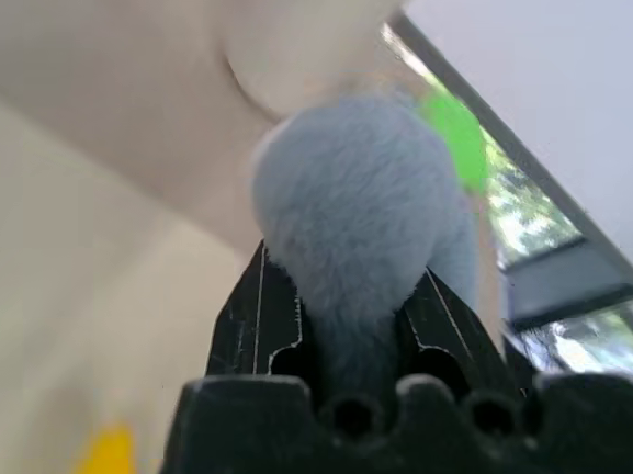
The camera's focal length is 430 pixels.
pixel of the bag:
not in the image
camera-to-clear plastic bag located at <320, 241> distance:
not visible
small grey-blue plush toy position in the image:
<358, 207>
